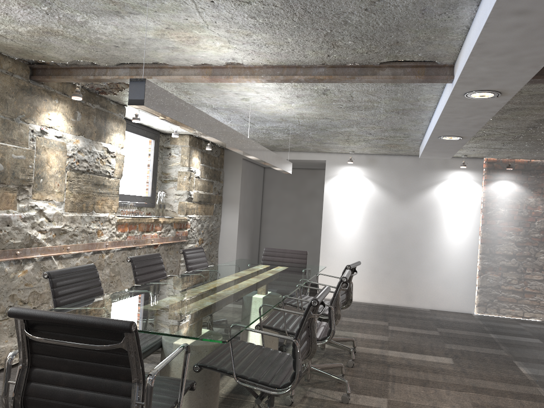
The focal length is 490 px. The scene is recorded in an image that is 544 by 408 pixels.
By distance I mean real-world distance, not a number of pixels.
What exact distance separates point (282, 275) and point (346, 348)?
0.81m

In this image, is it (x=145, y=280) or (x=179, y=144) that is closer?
(x=145, y=280)

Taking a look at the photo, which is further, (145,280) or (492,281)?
(492,281)

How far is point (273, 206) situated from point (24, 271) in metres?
5.63

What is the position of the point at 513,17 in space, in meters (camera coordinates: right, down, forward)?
(0.91, -0.70, 1.86)

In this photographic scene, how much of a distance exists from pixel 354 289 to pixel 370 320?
1251mm

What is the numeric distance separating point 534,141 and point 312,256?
4.82 m

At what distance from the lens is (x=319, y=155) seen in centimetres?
734

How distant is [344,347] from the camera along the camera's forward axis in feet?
13.4

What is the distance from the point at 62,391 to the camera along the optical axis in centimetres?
176

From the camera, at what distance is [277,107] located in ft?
14.4

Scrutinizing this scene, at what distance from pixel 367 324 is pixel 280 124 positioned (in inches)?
97.9

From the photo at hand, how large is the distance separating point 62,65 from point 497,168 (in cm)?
483

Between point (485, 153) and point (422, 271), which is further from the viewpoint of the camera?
point (422, 271)

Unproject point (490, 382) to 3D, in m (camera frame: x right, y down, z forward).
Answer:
(1.71, 1.40, 3.87)

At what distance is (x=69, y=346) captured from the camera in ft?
5.44

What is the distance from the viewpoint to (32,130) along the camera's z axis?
3.56 m

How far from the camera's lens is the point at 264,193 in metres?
8.93

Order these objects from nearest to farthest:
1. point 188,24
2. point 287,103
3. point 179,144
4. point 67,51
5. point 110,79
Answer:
point 188,24
point 67,51
point 110,79
point 287,103
point 179,144

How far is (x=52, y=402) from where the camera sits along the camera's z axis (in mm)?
1759

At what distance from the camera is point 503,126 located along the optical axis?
180 inches

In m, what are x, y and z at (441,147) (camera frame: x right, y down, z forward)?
(1.79, -0.59, 5.20)

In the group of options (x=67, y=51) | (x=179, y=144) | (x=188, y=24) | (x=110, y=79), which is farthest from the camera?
(x=179, y=144)
